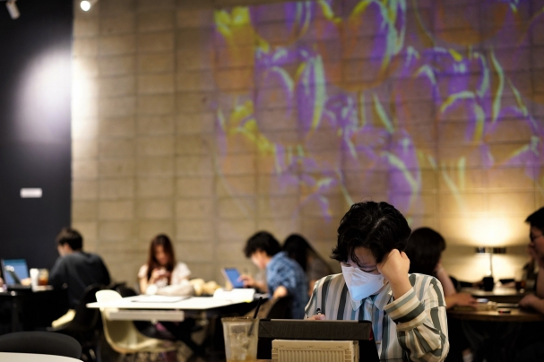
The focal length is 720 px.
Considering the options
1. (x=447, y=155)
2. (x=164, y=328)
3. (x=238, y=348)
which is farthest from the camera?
(x=447, y=155)

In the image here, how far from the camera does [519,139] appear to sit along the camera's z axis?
26.7ft

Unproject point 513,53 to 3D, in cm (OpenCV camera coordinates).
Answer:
(275, -145, 820)

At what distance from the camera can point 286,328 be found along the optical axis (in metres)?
2.08

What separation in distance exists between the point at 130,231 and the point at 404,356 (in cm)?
731

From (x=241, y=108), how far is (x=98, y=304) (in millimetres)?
4121

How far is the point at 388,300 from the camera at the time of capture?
2513mm

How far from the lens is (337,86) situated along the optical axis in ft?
28.7

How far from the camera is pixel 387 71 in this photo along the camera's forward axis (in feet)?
28.2

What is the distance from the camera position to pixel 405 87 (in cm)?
851

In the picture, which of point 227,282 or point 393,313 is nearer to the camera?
point 393,313

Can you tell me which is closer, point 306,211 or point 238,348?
point 238,348

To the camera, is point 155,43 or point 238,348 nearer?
point 238,348

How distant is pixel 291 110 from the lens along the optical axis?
8.86m

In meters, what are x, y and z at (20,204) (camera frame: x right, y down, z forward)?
(-3.32, 0.31, 9.48)

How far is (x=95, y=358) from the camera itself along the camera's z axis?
303 inches

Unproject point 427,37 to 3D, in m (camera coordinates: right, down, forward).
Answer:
(1.82, -1.69, 8.46)

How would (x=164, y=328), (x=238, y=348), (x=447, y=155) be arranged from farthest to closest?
(x=447, y=155) → (x=164, y=328) → (x=238, y=348)

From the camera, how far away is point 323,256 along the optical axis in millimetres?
8647

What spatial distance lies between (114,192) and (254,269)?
7.20ft

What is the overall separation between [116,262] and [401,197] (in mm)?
3785

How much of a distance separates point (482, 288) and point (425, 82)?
2.51 metres

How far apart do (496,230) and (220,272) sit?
3.34 meters
